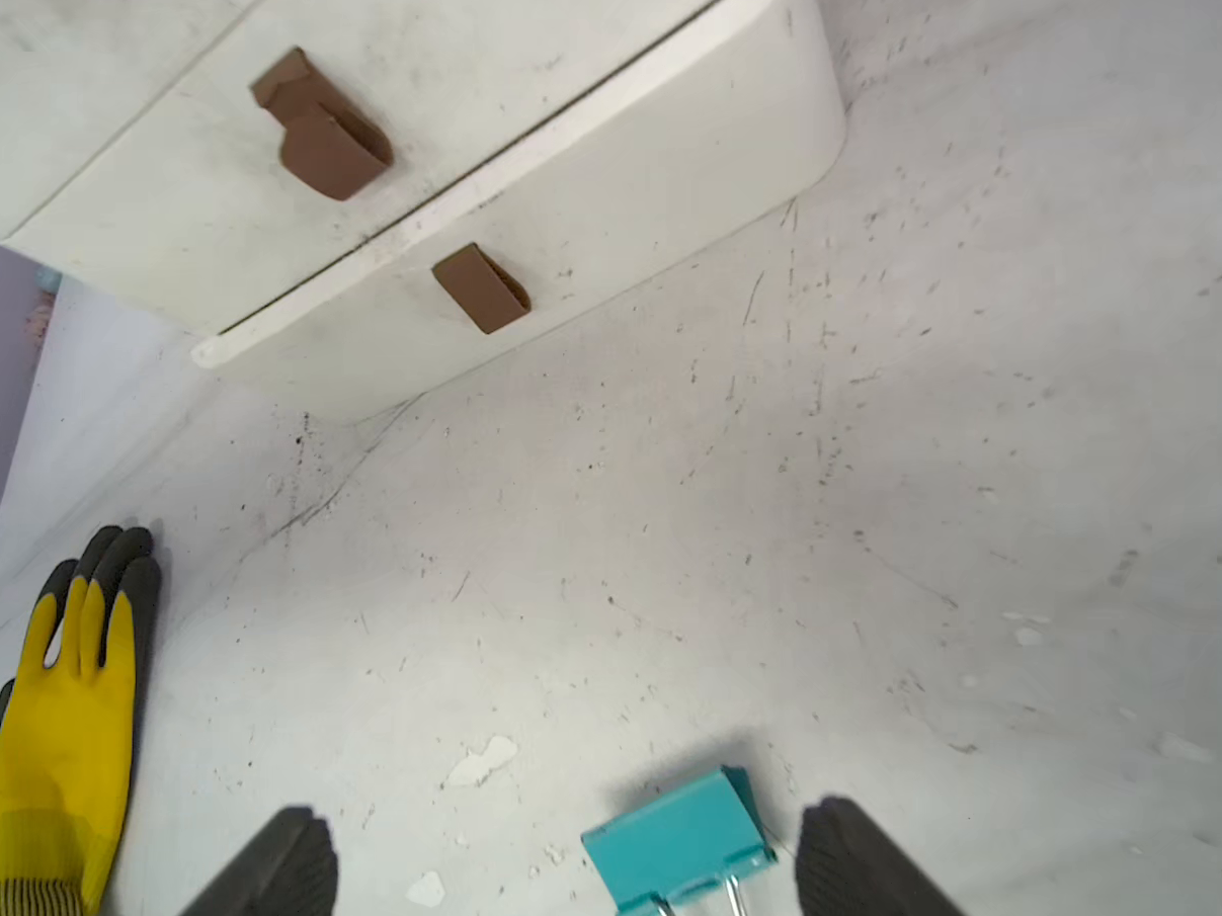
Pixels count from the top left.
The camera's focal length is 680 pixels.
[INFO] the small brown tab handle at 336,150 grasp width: 3 cm
